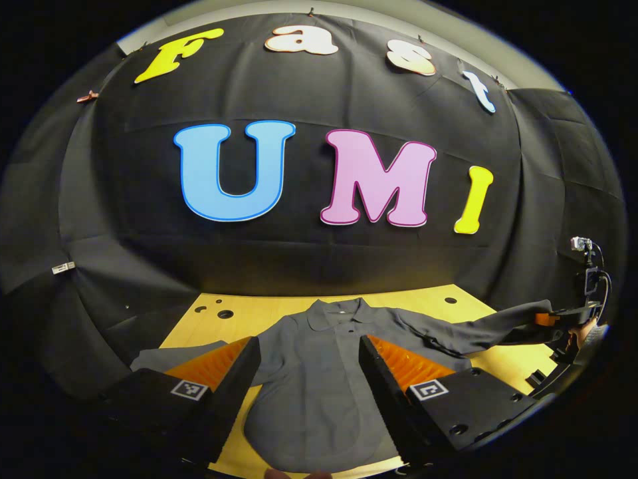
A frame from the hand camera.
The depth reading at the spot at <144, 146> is 17 in.
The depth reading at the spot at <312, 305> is 28 in.
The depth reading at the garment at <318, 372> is 16 in.
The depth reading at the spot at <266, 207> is 23 in.
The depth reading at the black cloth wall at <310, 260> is 27 in.
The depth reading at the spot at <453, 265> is 30 in.
